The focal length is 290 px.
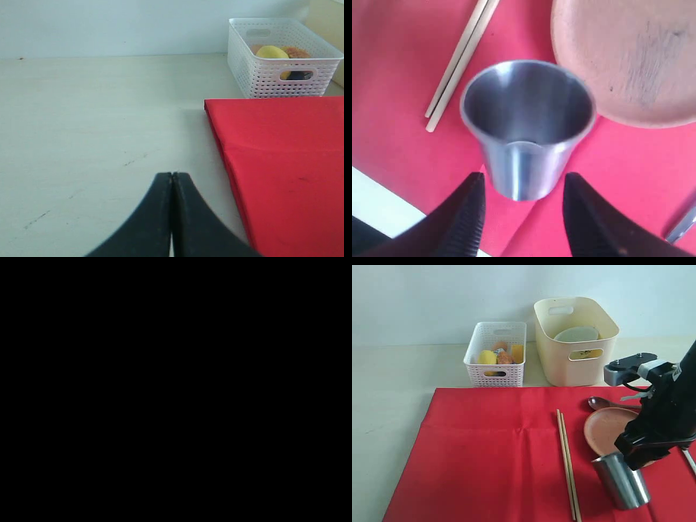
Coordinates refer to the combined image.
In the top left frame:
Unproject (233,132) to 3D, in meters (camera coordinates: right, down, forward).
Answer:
(0.085, 0.006, 0.398)

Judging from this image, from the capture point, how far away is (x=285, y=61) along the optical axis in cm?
43.8

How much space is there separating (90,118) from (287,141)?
0.979 ft

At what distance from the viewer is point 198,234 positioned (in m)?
0.074

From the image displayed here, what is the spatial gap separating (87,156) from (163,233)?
1.103 ft

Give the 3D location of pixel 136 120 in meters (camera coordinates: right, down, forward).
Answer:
(-0.057, -0.013, 0.460)

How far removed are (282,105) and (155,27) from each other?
13.12 inches

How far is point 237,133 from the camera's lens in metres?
0.398

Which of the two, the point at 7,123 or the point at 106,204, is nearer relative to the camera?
the point at 106,204

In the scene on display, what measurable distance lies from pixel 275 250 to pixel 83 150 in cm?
26.8

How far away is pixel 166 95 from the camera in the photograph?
52.4cm

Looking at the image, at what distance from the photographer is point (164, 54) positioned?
669 millimetres

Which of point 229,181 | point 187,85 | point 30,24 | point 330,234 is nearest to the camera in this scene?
point 330,234

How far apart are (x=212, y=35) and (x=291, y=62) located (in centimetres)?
26.0

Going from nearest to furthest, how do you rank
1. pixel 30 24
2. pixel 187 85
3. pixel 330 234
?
pixel 330 234 → pixel 187 85 → pixel 30 24

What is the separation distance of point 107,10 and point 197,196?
58.6 cm

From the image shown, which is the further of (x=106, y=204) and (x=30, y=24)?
(x=30, y=24)

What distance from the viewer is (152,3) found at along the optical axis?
596mm

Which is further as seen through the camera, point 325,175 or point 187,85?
point 187,85

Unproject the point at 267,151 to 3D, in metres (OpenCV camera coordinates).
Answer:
(0.124, 0.030, 0.375)

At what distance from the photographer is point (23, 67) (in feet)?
1.984

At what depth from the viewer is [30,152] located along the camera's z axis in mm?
396

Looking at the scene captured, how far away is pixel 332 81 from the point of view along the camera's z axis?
56.9 centimetres
